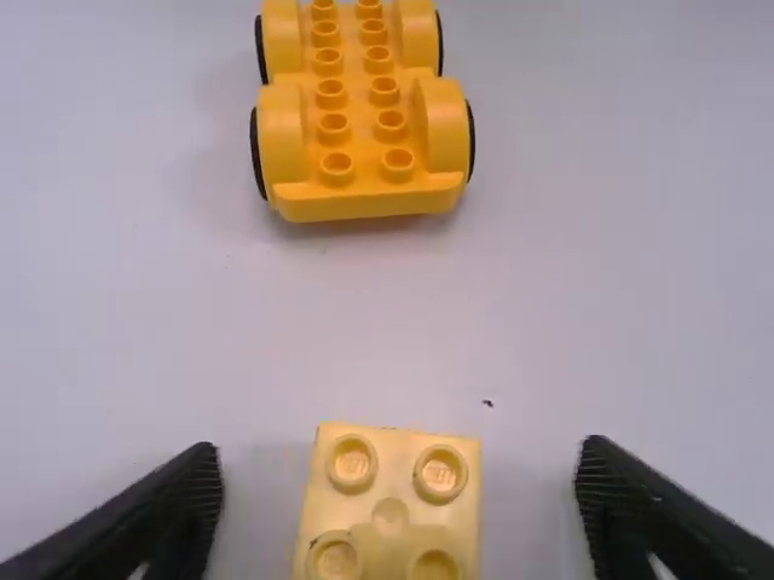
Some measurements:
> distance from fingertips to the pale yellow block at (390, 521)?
Roughly 1.5 centimetres.
